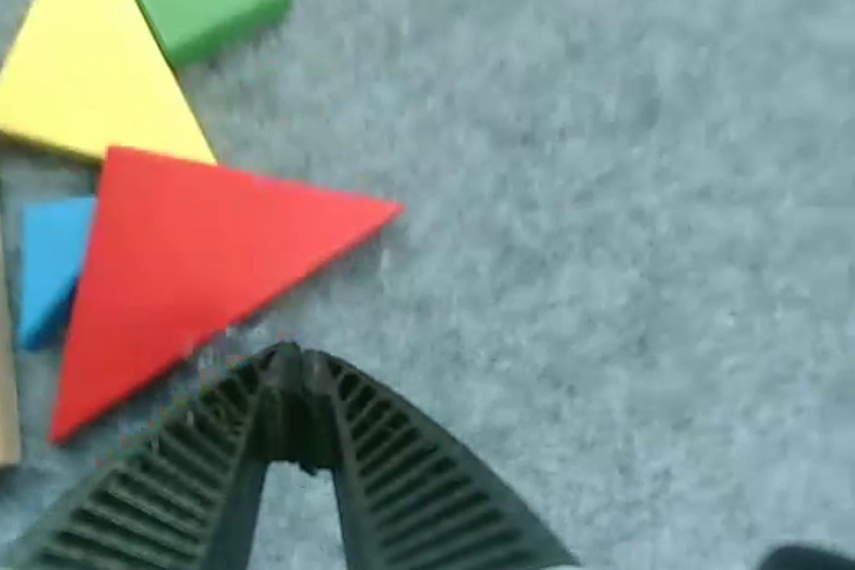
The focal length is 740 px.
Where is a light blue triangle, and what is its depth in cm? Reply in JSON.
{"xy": [56, 228], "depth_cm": 17.5}
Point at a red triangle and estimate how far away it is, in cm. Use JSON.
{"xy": [197, 244], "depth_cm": 16.4}
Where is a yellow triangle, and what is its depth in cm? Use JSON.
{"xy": [85, 85], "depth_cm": 18.5}
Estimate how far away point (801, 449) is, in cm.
15.6
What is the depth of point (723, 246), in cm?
16.9
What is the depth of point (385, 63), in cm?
19.0
